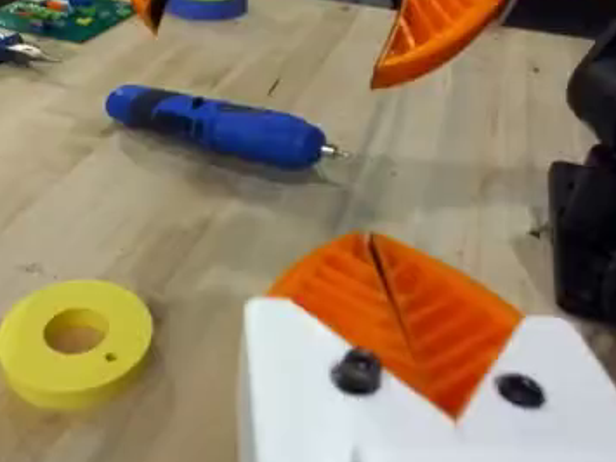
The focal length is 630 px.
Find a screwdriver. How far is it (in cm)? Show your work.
Location: (216, 127)
Edges: (104, 103), (337, 152)
Span in the image = √((337 - 104)² + (152 - 103)²) = 238 px
True span ≈ 21.9 cm
Depth = focal length · true span / span in the image = 630 · 21.9 / 238 = 58.0 cm
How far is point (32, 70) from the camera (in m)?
0.71
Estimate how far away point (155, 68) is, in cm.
72.5
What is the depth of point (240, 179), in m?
0.54
